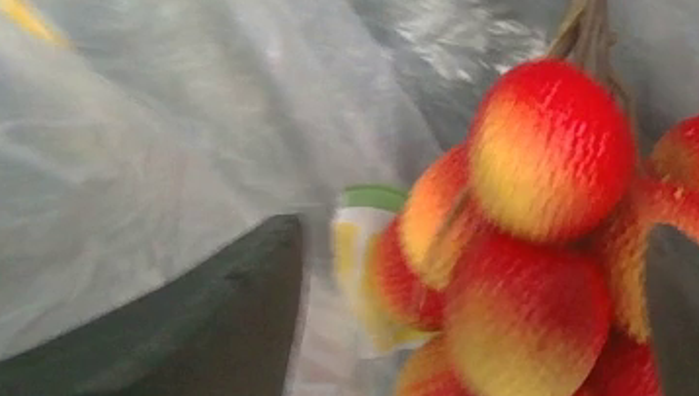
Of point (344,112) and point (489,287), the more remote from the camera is point (344,112).
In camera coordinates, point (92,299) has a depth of 29 cm.
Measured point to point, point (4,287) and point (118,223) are 4 cm apart.
